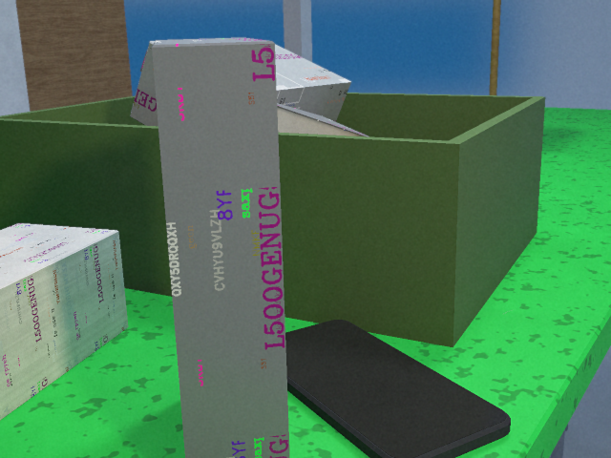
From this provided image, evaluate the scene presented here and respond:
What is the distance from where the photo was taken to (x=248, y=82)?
246 millimetres

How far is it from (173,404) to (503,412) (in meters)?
0.163

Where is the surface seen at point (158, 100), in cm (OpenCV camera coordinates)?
(-4.9, -4.3, 24.2)

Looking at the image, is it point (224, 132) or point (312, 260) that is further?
point (312, 260)

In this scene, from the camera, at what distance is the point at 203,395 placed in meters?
0.274

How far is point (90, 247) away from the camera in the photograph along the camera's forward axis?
1.372ft

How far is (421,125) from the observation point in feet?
2.164

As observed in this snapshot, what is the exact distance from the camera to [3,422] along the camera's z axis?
35.6cm

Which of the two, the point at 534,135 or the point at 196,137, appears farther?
the point at 534,135

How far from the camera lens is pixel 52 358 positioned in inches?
15.44

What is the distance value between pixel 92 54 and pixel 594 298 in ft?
17.683

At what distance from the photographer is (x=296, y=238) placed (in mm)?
454

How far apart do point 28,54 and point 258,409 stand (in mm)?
5028

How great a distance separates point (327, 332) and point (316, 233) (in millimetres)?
62

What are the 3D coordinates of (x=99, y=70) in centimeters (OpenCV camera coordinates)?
(-156.1, -120.6, 549.0)

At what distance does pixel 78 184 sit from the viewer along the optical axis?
53.0 centimetres

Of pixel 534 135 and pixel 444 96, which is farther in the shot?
pixel 444 96

